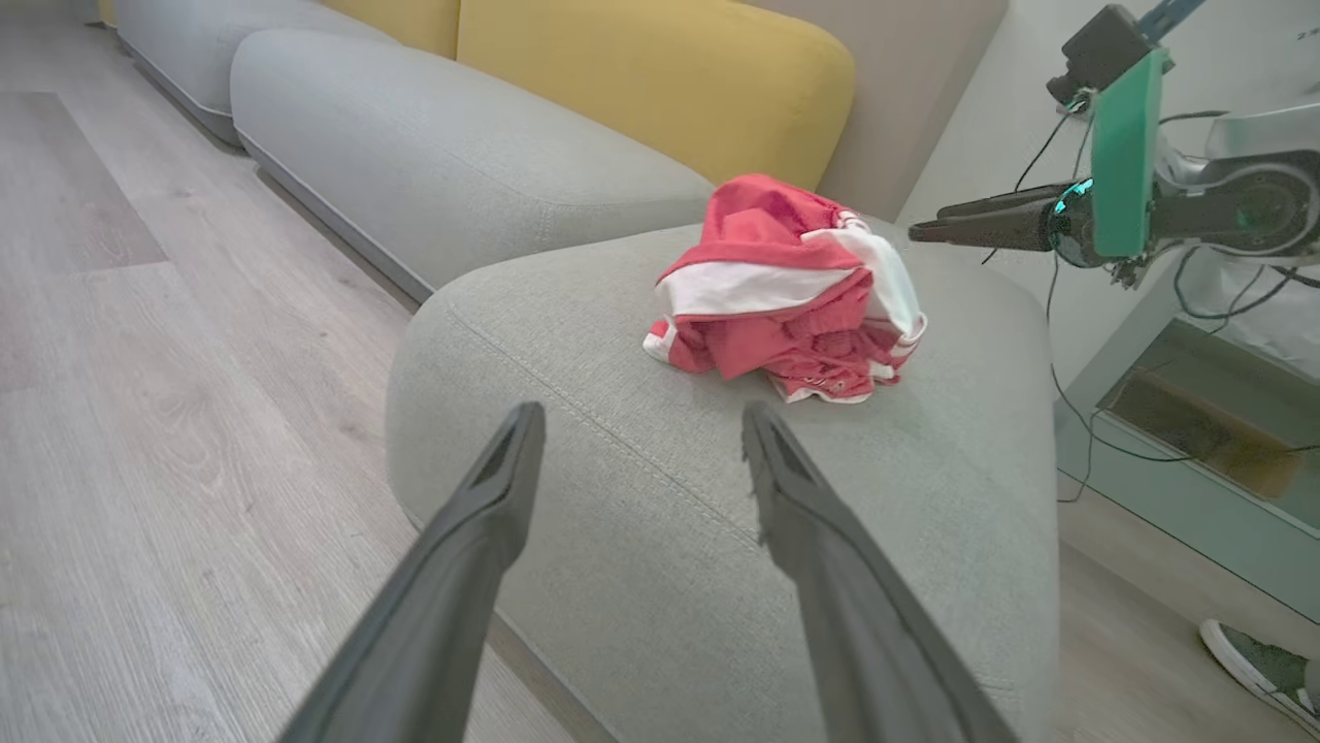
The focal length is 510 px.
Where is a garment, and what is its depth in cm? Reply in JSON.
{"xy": [786, 295], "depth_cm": 31.7}
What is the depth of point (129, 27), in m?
1.57
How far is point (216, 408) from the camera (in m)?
0.66
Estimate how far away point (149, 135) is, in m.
1.28
